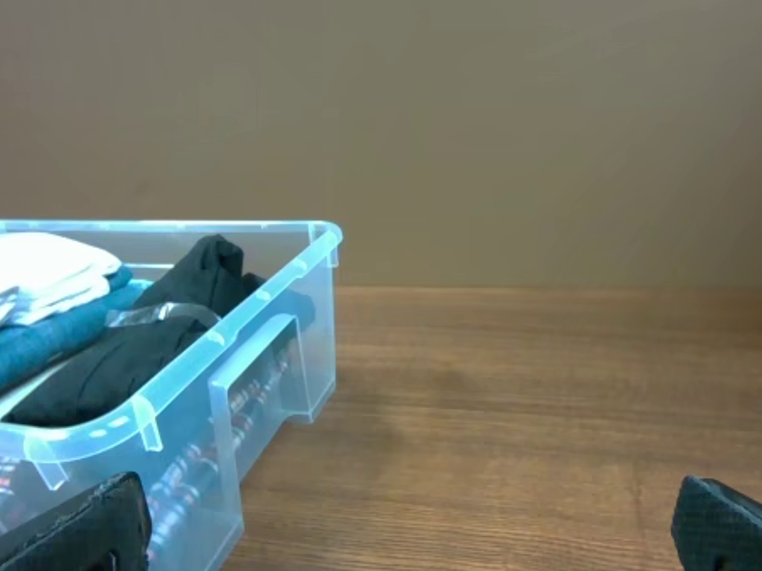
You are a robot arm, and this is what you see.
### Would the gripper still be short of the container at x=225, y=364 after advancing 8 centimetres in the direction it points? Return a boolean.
true

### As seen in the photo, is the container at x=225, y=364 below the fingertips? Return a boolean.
False.

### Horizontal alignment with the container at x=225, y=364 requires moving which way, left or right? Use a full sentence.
From the hand's current position, the container at x=225, y=364 is to the left.

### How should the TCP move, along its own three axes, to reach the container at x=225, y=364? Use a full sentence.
The gripper should go 10.6 centimetres to the left, 7.7 centimetres down and 17.3 centimetres forward.

